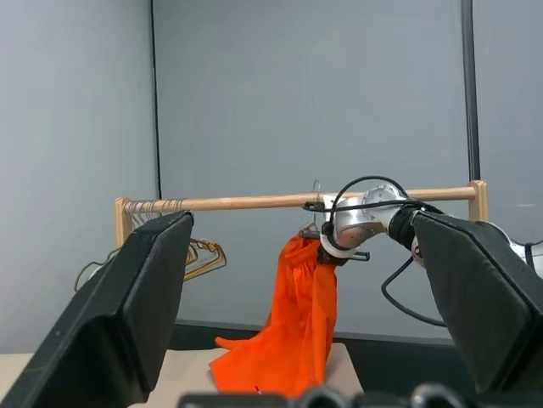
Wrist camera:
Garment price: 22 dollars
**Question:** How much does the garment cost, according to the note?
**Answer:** The garment costs 22 dollars.

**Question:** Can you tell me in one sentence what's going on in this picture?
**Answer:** A robot arm is holding a bright orange garment by a wooden clothes rail, seen between two dark gripper fingers.

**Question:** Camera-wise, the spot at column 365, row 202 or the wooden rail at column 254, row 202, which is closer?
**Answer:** The nearer one is the spot at column 365, row 202.

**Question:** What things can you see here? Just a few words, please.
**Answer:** Robot arm, orange garment, wooden rail, hangers, gripper fingers

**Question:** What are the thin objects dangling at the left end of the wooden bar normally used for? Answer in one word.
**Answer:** Hanging

